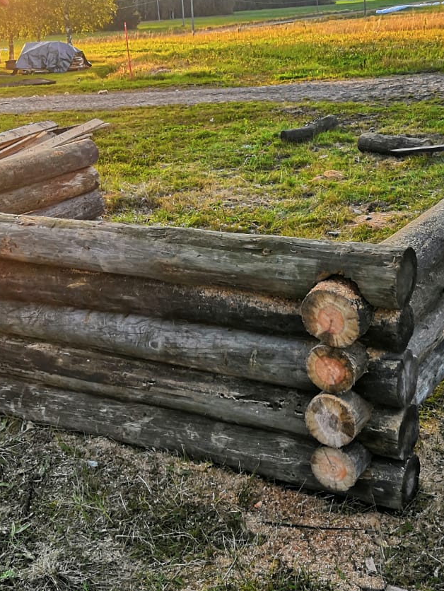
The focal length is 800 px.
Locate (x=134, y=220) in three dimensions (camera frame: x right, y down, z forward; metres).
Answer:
(-0.90, -0.77, 8.17)

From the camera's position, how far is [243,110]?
50.1ft

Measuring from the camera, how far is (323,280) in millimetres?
3494

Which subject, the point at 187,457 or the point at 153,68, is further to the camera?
the point at 153,68

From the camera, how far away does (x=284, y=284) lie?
3593 millimetres

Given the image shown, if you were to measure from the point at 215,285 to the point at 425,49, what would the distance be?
2197 cm

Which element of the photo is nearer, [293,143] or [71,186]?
[71,186]

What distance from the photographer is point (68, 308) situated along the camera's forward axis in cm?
436

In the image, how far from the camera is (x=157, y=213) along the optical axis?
838 cm

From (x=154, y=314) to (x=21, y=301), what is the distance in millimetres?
929

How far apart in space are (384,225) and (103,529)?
4.72 meters

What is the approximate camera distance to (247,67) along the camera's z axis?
24615mm

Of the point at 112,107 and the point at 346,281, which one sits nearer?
the point at 346,281

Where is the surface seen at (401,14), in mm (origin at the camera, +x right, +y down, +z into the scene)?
(10999, -17223, 48801)

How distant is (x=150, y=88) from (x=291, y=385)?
19276mm

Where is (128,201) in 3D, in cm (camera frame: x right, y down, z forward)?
(-107, -108, 904)

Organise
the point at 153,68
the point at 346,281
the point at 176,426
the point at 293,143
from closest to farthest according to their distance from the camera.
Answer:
the point at 346,281 < the point at 176,426 < the point at 293,143 < the point at 153,68

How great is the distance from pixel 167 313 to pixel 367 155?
737 centimetres

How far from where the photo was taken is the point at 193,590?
10.5 feet

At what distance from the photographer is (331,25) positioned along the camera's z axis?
3857 cm

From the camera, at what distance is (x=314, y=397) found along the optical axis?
3.55 meters

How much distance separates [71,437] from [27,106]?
17226mm

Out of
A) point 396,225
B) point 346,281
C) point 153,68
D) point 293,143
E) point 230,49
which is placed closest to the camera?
point 346,281
